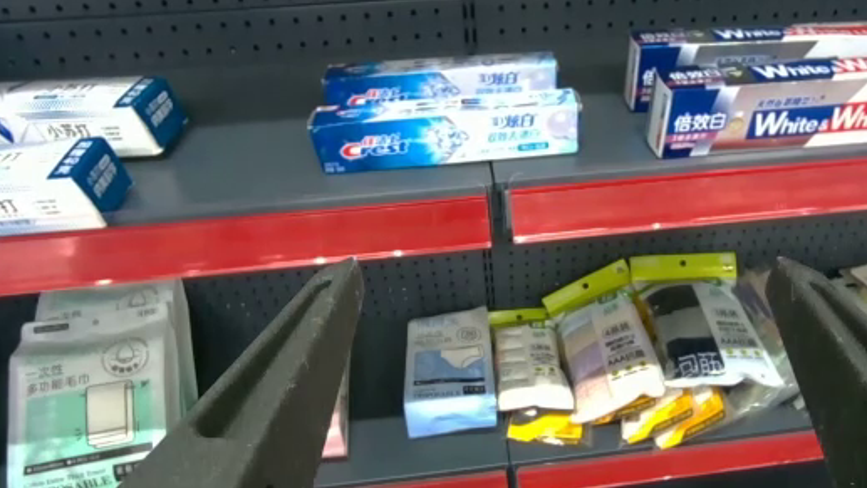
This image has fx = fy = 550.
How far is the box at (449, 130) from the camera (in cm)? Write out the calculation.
Real span ≈ 20.0 cm
Endpoints: (311, 141), (577, 121)
Span in pixels = √((577 − 311)² + (141 − 121)²) = 267 px
Distance = focal length × real span / span in pixels = 550 × 20.0 / 267 = 41.2 cm
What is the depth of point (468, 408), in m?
0.728
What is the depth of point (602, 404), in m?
0.711
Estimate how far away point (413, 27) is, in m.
0.606
